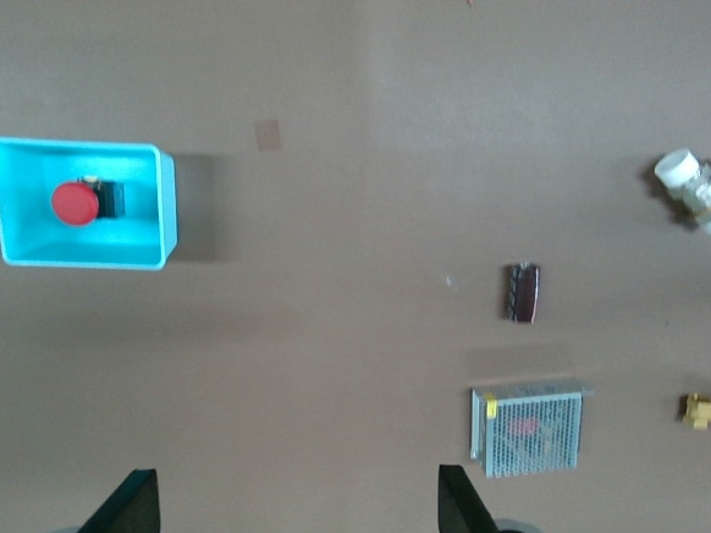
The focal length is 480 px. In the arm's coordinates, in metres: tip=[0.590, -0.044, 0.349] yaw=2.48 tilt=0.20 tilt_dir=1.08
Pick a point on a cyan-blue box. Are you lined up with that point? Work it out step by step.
Cyan-blue box: pixel (27, 168)
Where the gripper would land: (309, 262)
Offset right in the image: about -0.259 m
Offset up in the image: about 0.104 m
Image right, in the arm's axes = (cos(yaw), sin(yaw)) = (cos(2.48), sin(2.48)) = (-0.789, 0.614)
Image up, in the arm's axes = (-sin(yaw), cos(yaw)) = (-0.614, -0.789)
Move = offset right * image right + offset up * image up = -0.259 * (-0.789, 0.614) + 0.104 * (-0.614, -0.789) = (0.140, -0.241) m
Goal = tip + move = (0.590, -0.044) + (0.140, -0.241) = (0.730, -0.285) m
Distance to move = sqrt(0.140^2 + (-0.241)^2) = 0.279 m
Lined up (within 0.02 m)? 0.279 >= 0.02, so no
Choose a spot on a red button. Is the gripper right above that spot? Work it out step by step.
Red button: pixel (76, 204)
Where the gripper would land: (309, 262)
Offset right in the image: about -0.195 m
Offset up in the image: about 0.073 m
Image right, in the arm's axes = (cos(yaw), sin(yaw)) = (cos(2.48), sin(2.48)) = (-0.789, 0.614)
Image up, in the arm's axes = (-sin(yaw), cos(yaw)) = (-0.614, -0.789)
Move = offset right * image right + offset up * image up = -0.195 * (-0.789, 0.614) + 0.073 * (-0.614, -0.789) = (0.109, -0.177) m
Goal = tip + move = (0.590, -0.044) + (0.109, -0.177) = (0.699, -0.221) m
Distance to move = sqrt(0.109^2 + (-0.177)^2) = 0.208 m
Lined up (within 0.02 m)? 0.208 >= 0.02, so no
